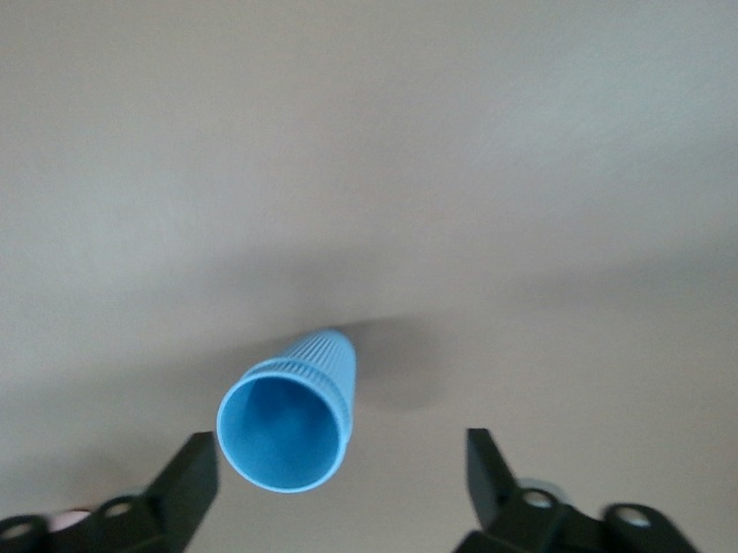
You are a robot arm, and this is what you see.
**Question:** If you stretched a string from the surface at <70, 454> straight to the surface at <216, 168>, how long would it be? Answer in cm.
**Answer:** Approx. 34.0 centimetres

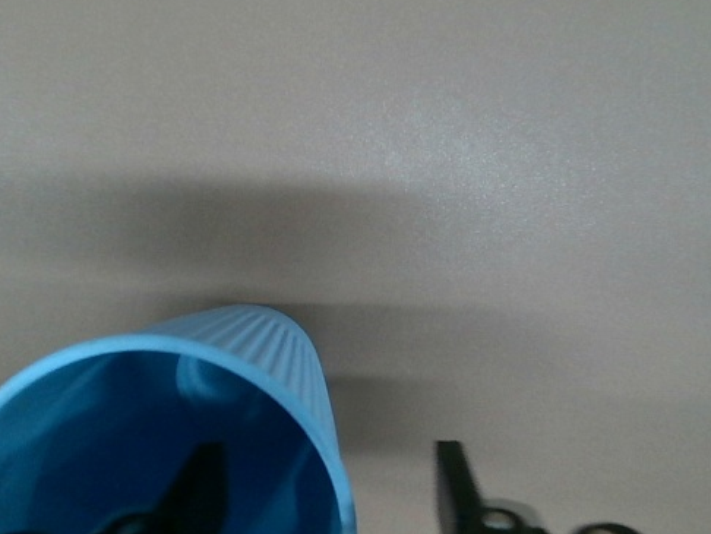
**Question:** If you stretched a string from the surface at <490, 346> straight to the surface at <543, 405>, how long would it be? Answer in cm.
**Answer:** Approx. 3.1 centimetres

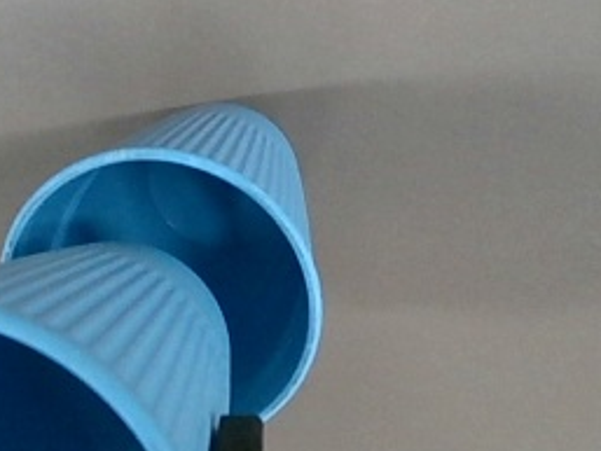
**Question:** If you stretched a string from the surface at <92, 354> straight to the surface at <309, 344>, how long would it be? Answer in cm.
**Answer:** Approx. 11.0 centimetres

